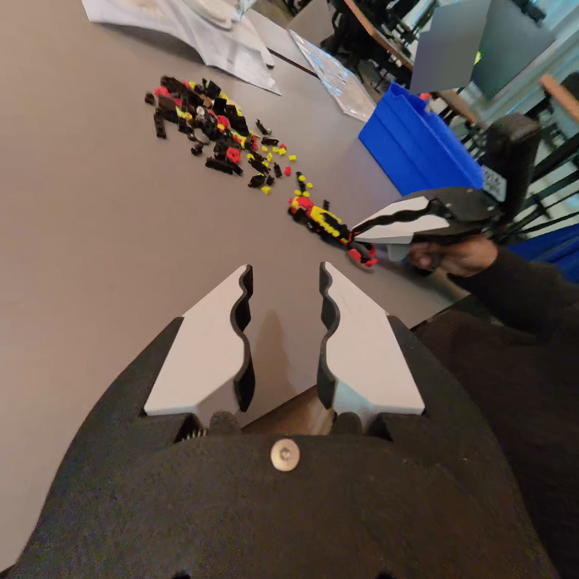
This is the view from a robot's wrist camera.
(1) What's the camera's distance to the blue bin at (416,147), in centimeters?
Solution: Depth: 45.3 centimeters.
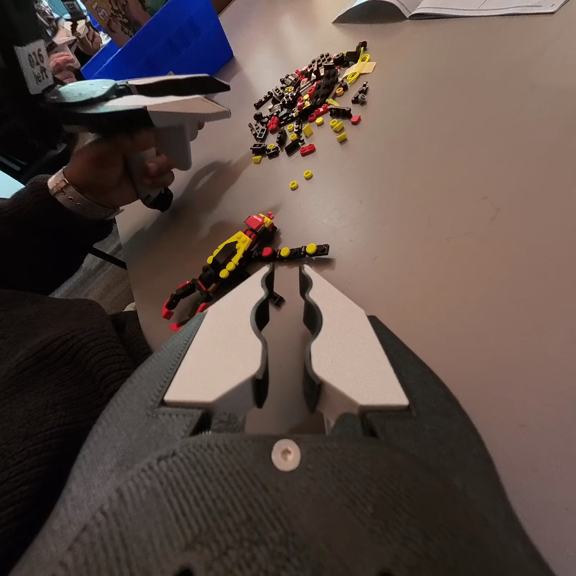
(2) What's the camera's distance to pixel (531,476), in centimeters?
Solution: Depth: 9.9 centimeters.
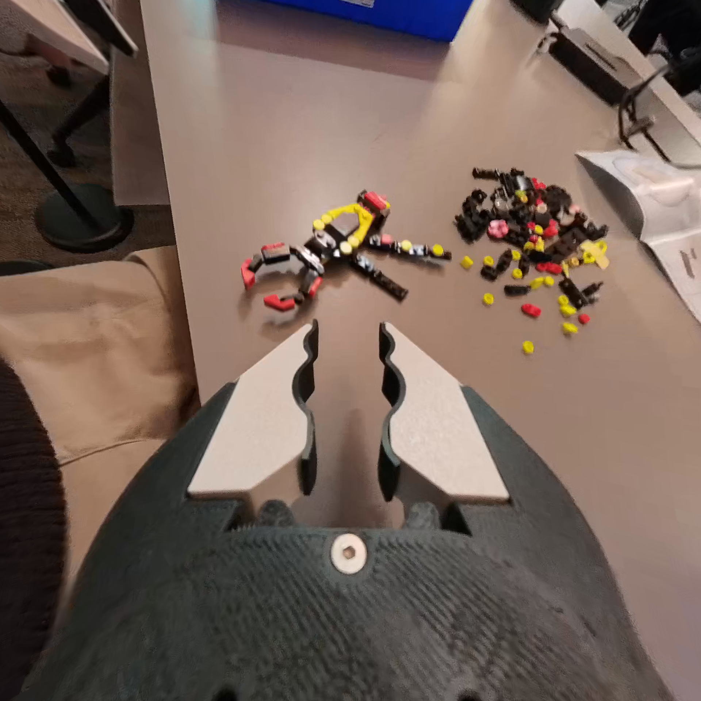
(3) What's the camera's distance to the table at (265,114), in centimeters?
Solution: Depth: 25.0 centimeters.
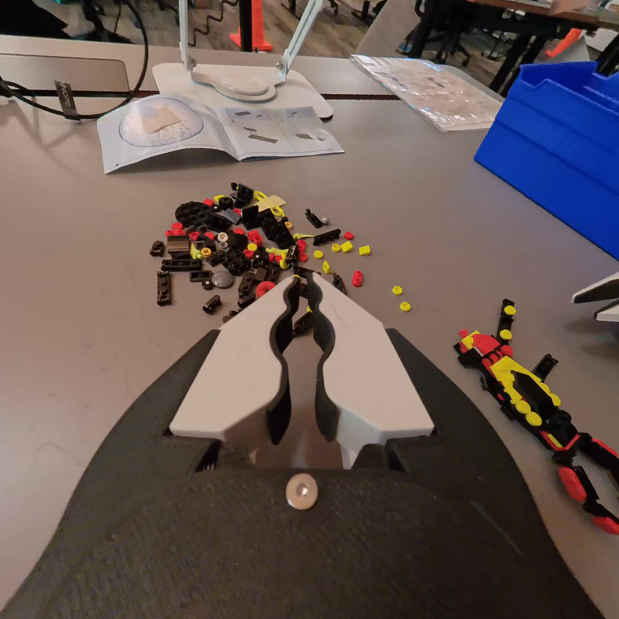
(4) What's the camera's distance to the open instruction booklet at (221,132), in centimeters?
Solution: Depth: 30.3 centimeters.
